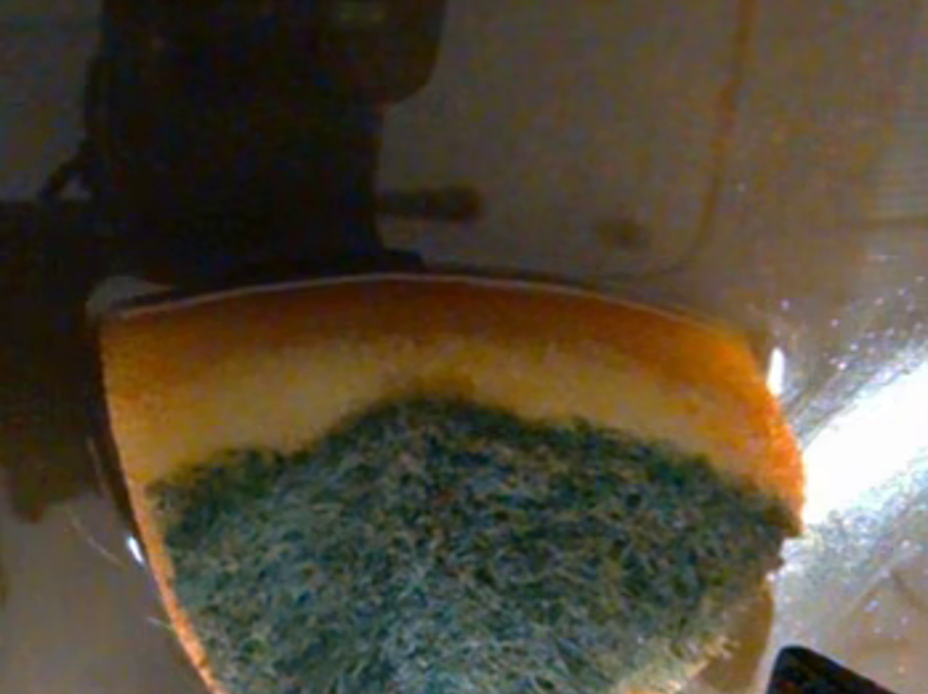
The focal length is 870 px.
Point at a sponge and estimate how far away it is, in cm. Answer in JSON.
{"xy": [461, 471], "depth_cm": 7.3}
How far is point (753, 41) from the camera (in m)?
0.072
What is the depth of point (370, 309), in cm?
7.7
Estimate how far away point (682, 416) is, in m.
0.077
